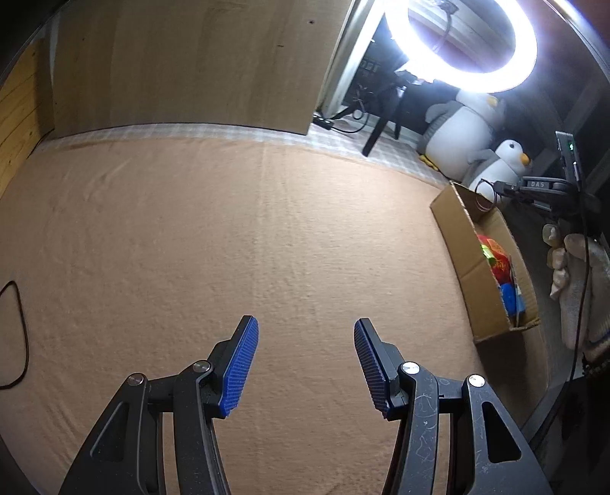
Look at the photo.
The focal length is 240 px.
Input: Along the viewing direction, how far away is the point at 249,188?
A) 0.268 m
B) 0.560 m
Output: A)
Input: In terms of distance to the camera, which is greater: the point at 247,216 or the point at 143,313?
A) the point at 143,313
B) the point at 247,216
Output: B)
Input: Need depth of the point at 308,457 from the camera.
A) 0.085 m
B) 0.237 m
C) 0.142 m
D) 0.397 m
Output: C)
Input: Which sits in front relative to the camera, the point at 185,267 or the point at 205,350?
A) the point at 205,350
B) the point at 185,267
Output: A)
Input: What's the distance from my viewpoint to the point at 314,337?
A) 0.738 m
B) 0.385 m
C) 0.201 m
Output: C)
